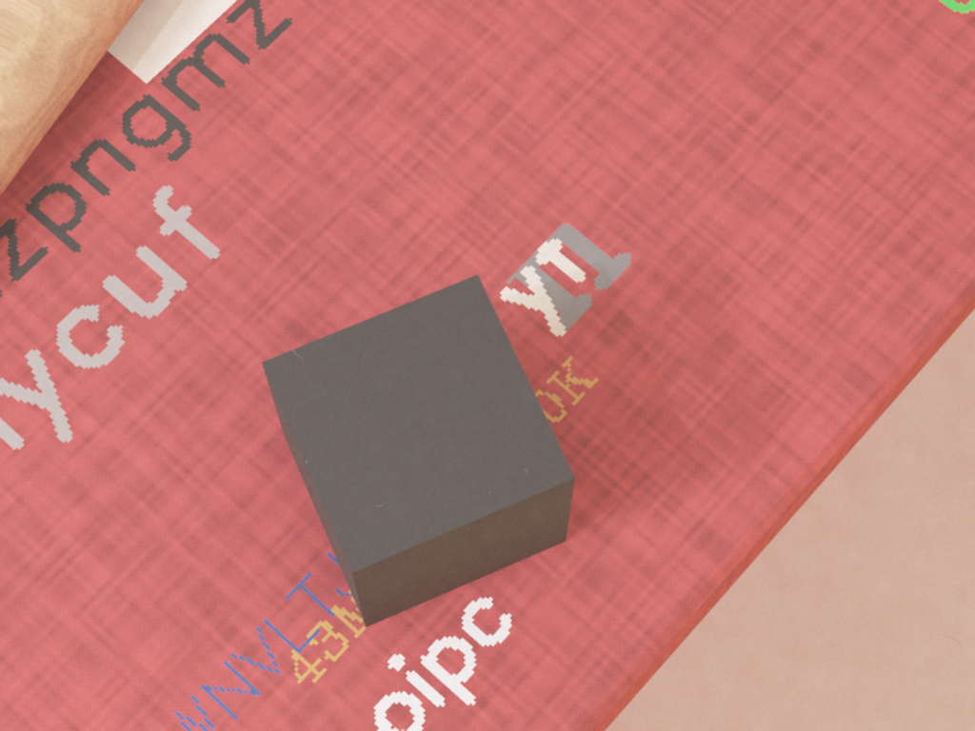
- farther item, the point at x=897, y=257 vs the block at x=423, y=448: The point at x=897, y=257
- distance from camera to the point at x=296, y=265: 389 millimetres
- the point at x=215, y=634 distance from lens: 363 millimetres
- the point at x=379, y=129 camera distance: 399 millimetres
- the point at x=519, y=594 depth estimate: 366 millimetres
